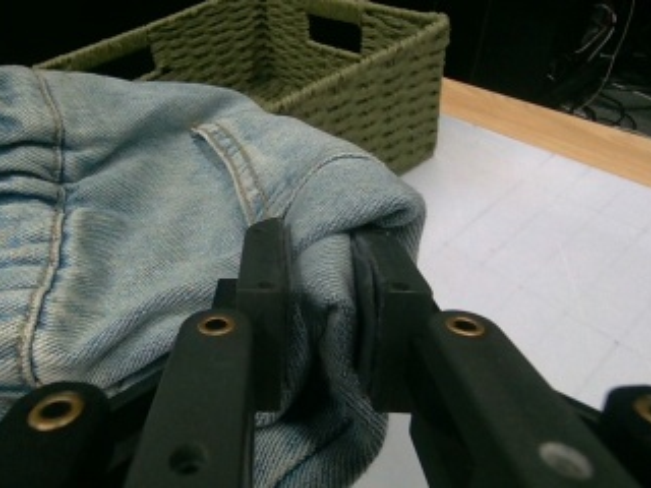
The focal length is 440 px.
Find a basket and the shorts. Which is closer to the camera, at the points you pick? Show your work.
Basket: at (308, 51), depth ~ 47.6 cm
Shorts: at (53, 204), depth ~ 14.4 cm
Depths: 14.4 < 47.6
Answer: shorts
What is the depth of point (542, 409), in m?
0.05
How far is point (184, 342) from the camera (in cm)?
6.7
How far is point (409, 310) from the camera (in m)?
0.08
